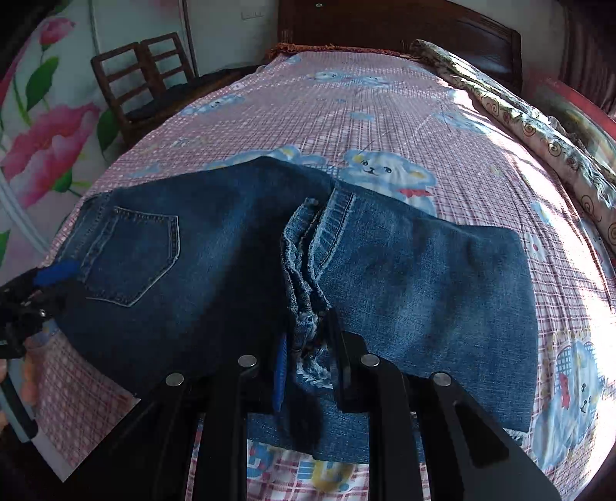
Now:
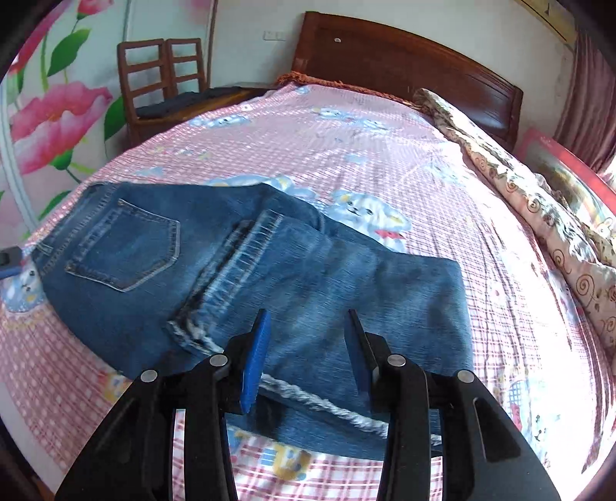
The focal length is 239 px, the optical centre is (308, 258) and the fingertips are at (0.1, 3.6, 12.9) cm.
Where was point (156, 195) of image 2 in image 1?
[151, 194]
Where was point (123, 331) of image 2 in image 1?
[134, 350]
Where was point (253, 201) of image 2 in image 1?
[254, 176]
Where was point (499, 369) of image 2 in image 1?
[547, 335]
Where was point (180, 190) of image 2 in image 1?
[175, 182]
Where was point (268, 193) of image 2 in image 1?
[270, 164]
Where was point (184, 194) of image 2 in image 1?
[180, 185]
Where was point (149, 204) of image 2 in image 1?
[145, 204]
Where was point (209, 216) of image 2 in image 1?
[207, 202]
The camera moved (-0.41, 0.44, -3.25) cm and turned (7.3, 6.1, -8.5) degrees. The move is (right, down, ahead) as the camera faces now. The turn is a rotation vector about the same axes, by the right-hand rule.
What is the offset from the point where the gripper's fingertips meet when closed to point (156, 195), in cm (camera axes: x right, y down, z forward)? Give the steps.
Match in image 1: (151, 194)
Lens distortion: large, but it has little effect on this depth
Corrected for the turn = (151, 194) rotated by (-7.3, -6.1, 8.5) degrees = (128, 197)
Parallax in x = 128 - 156 = -28 px
Pixels from centre = 128 - 308 = -180 px
Depth = (focal length · move right - pixels from centre · move ahead) / parallax = (239 · (-0.41) - (-180) · (-3.25)) / (-28) = (-97.99 - 585) / (-28) = -682.99 / (-28) = 24.4 cm
Right of the camera ≈ -18.7 cm
Down from the camera ≈ -7.7 cm
From the fingertips = (right, down, depth) - fingertips = (-18.7, -7.7, 24.4) - (0.1, 3.6, 12.9) = (-18.8, -11.3, 11.5) cm
Between the fingers? no
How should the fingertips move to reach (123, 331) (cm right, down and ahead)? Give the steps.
Match in image 1: (134, 350)
Lens distortion: large, but it has little effect on this depth
Corrected for the turn = (134, 350) rotated by (-7.3, -6.1, 8.5) degrees = (63, 364)
Parallax in x = 63 - 123 = -60 px
Pixels from centre = 63 - 308 = -245 px
Depth = (focal length · move right - pixels from centre · move ahead) / parallax = (239 · (-0.41) - (-245) · (-3.25)) / (-60) = (-97.99 - 796.25) / (-60) = -894.24 / (-60) = 14.9 cm
Right of the camera ≈ -15.6 cm
Down from the camera ≈ 6.2 cm
From the fingertips = (right, down, depth) - fingertips = (-15.6, 6.2, 14.9) - (0.1, 3.6, 12.9) = (-15.7, 2.6, 2.0) cm
Between the fingers? no
